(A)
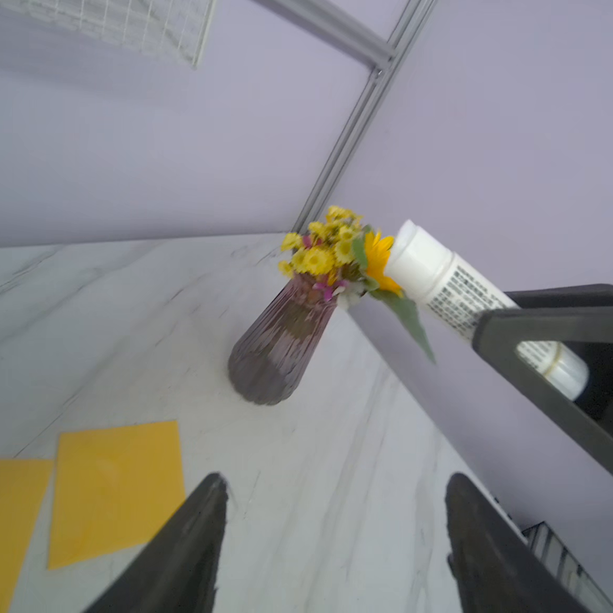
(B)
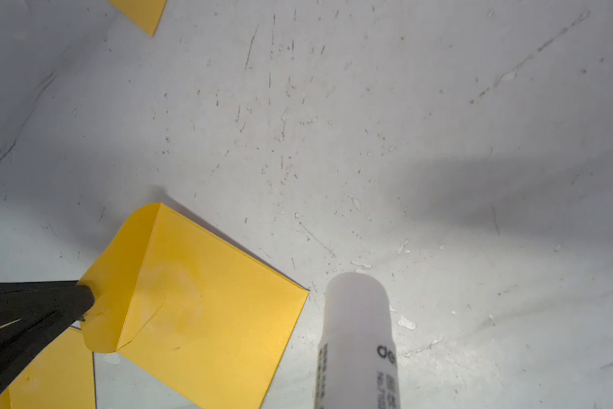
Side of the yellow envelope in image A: left.
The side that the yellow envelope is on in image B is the left.
